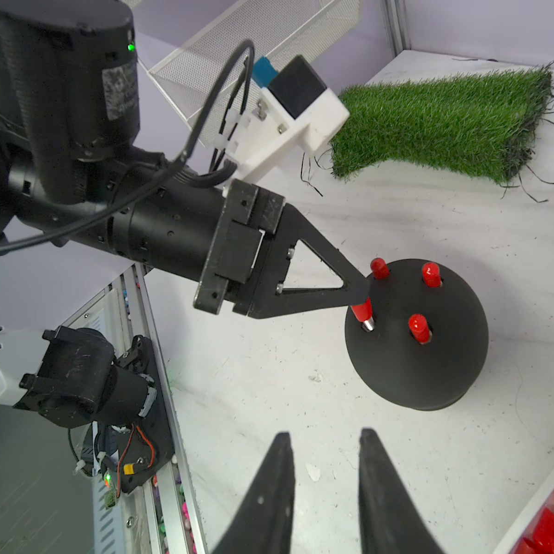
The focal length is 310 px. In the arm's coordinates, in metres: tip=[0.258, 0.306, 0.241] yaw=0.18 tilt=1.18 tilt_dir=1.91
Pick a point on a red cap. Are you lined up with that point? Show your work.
Red cap: pixel (380, 268)
Spot straight below the gripper: (421, 507)
Error right in the picture ≈ 0.011 m, after correcting for the viewing angle (in raw pixels, the point is left of the landing spot)
Error up in the picture ≈ 0.134 m
Picture right, in the arm's axes = (cos(yaw), sin(yaw)) = (cos(0.18), sin(0.18)) = (0.984, 0.179)
Picture up, in the arm's axes = (-sin(yaw), cos(yaw)) = (-0.179, 0.984)
Move = error right × picture right + error up × picture up = 0.011 × (0.984, 0.179) + 0.134 × (-0.179, 0.984) = (-0.013, 0.134) m
Target = tip + move = (0.258, 0.306) + (-0.013, 0.134) = (0.245, 0.440) m
Length of the move = √((-0.013)² + 0.134²) = 0.135 m
Lined up (within 0.02 m)? 0.135 ≥ 0.02, so no
